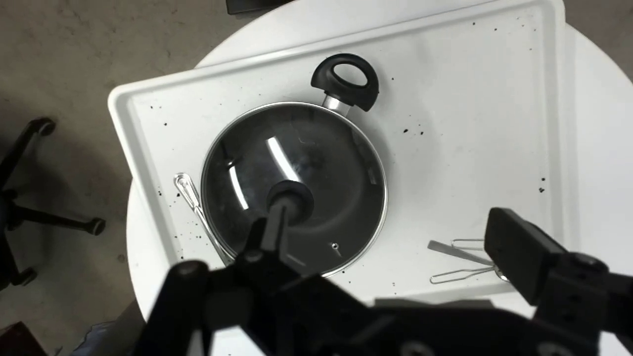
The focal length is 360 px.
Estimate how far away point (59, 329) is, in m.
1.678
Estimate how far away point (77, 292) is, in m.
1.609
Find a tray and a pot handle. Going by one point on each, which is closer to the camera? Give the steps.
Tray: pixel (465, 62), depth ≈ 51.6 cm
Pot handle: pixel (359, 95), depth ≈ 43.6 cm
Comparison: 43.6 < 51.6
Closer: pot handle
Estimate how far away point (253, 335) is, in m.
0.114
